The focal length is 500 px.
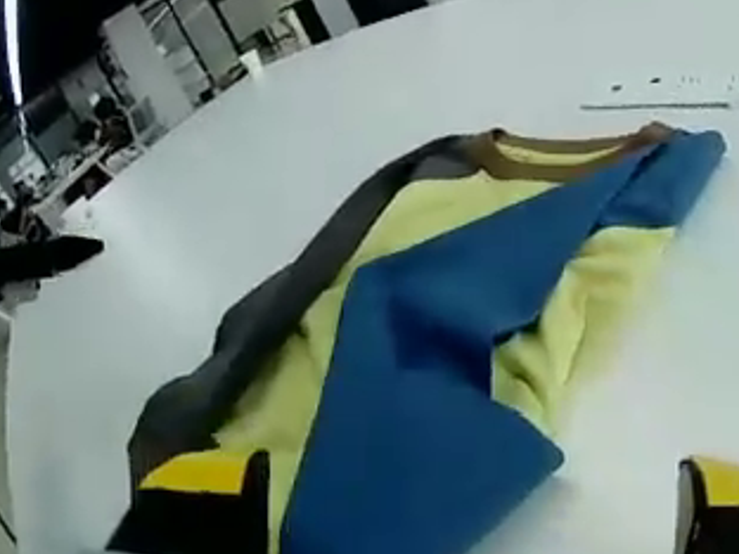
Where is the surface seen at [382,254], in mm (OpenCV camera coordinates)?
(8, -13, 291)

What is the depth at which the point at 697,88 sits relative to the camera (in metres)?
0.288

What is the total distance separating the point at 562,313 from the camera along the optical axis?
0.200 metres

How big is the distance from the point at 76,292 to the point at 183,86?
18.027 feet

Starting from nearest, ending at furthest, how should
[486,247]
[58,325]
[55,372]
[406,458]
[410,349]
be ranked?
[406,458], [410,349], [486,247], [55,372], [58,325]

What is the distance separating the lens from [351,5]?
2.478m

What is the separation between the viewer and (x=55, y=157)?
4.896 metres

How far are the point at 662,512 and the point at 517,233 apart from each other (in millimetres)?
153

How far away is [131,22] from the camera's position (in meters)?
4.877

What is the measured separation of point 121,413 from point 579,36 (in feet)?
1.896

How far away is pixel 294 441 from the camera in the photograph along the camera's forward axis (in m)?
0.225

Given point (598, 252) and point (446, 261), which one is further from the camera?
point (446, 261)

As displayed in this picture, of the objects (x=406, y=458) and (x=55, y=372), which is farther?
(x=55, y=372)

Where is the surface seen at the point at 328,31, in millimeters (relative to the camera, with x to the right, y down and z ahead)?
(-329, -1617, 3068)

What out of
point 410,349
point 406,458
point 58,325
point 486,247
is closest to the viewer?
point 406,458

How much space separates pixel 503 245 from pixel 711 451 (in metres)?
0.140

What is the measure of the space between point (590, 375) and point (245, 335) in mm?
199

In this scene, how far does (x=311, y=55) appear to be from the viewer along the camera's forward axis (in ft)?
4.213

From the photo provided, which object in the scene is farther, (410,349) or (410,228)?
(410,228)

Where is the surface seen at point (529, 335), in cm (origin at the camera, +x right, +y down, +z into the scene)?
(6.5, 2.5, 20.0)

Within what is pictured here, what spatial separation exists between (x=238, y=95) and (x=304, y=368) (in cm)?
130.4

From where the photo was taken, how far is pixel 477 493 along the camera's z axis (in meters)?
0.150

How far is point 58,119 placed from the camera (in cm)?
482.8
